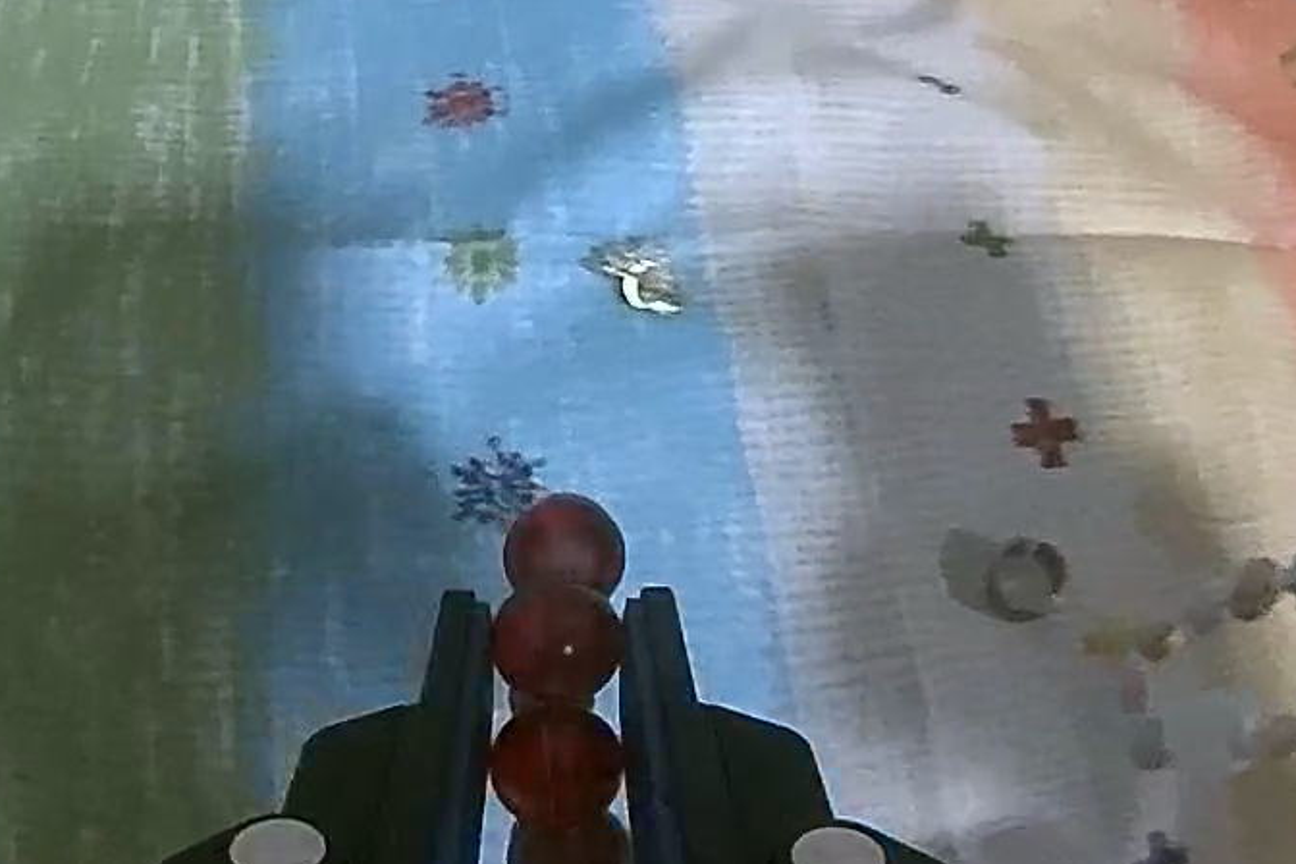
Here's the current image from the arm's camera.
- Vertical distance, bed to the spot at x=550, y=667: 13 centimeters
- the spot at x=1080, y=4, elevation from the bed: 0 centimeters
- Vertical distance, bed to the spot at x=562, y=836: 13 centimeters
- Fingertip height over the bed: 12 centimeters
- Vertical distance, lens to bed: 25 centimeters
